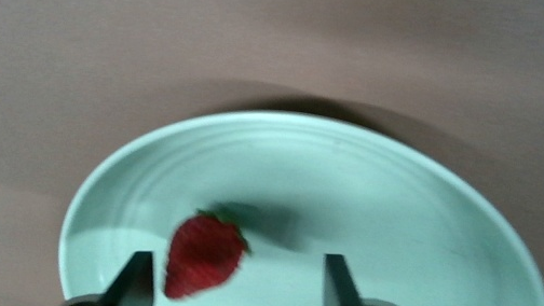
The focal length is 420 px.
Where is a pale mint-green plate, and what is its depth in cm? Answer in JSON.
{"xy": [317, 184], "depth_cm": 16.4}
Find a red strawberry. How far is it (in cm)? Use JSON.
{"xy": [209, 246], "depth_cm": 15.3}
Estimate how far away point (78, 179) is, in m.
0.195
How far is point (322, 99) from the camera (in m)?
0.154
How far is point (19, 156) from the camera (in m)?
0.196
